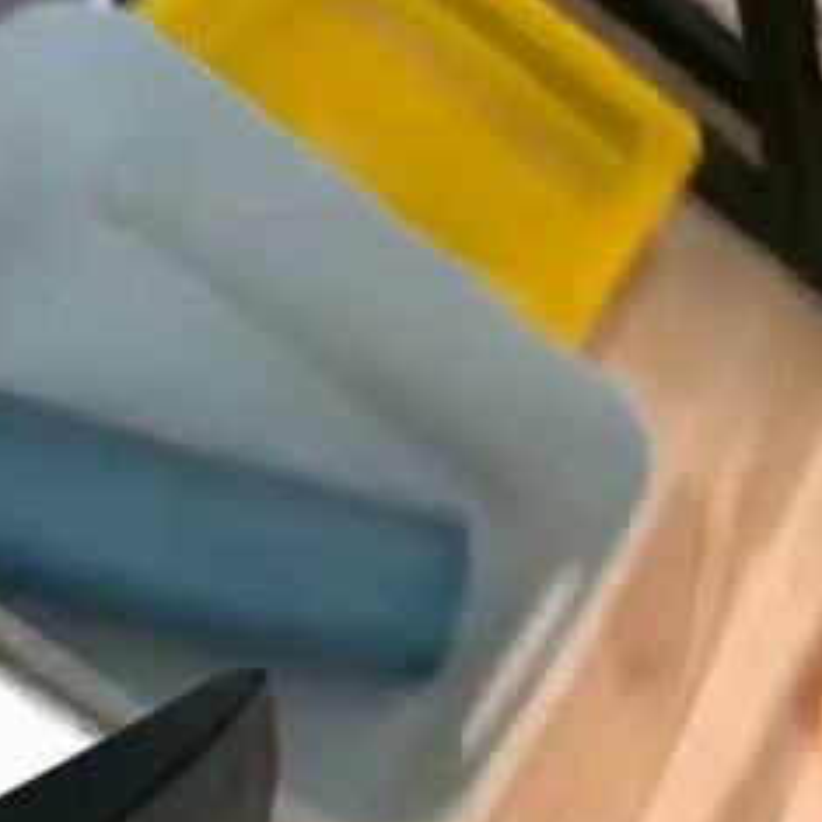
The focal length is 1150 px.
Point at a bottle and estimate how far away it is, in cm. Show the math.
Position in the image: (75, 512)
Opposite edges: (113, 616), (163, 441)
Apparent size = √((163 − 113)² + (616 − 441)²) = 182 px
Real size ≈ 4.4 cm
Distance = focal length × real size / apparent size = 1150 × 4.4 / 182 = 27.8 cm
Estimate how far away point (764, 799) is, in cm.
37.6
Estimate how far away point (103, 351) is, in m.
0.321
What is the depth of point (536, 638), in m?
0.324
